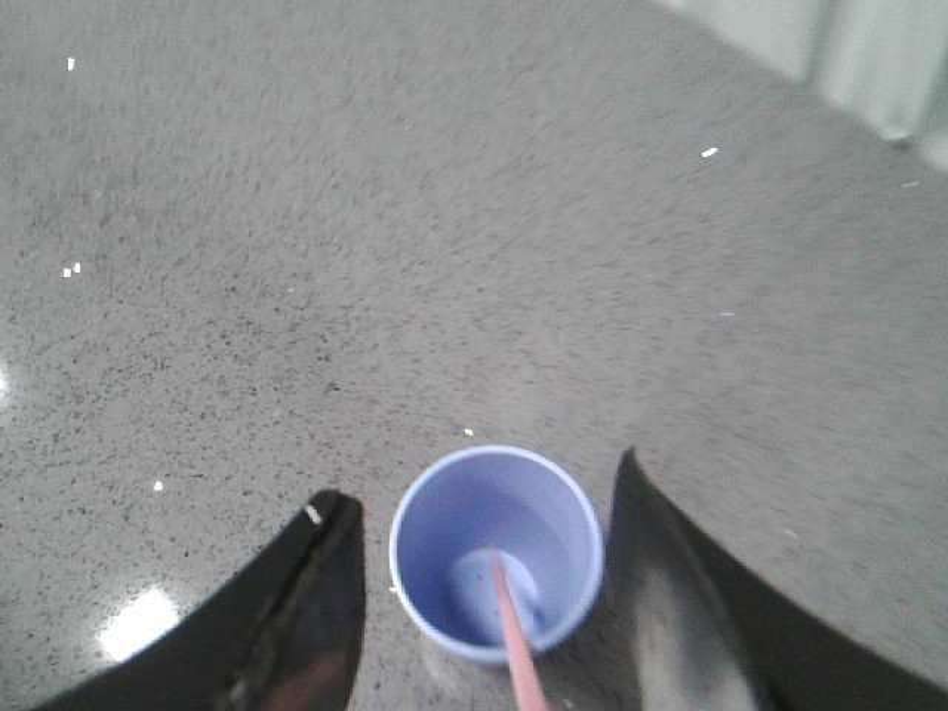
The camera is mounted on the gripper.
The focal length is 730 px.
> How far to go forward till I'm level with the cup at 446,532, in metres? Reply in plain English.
Looking down the gripper's axis, the fingertips are behind the cup at 446,532 by 0.177 m.
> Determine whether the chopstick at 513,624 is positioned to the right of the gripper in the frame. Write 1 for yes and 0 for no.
1
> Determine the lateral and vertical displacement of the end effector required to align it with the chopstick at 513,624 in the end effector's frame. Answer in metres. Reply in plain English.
The alignment correction needed for the chopstick at 513,624 in the gripper's frame is 0.011 m to the right and 0.111 m down.
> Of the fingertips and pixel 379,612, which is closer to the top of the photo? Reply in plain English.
The fingertips are nearer the top of the photo than pixel 379,612.
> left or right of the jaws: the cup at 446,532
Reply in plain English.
In the photo, the cup at 446,532 is found to the left of the gripper.
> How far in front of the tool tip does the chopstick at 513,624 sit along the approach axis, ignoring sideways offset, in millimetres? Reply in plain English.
The chopstick at 513,624 lies ahead of the gripper tips, along the gripper axis, by 105 mm.
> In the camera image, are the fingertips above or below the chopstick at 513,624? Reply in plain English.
The fingertips appear above the chopstick at 513,624 in the camera image.
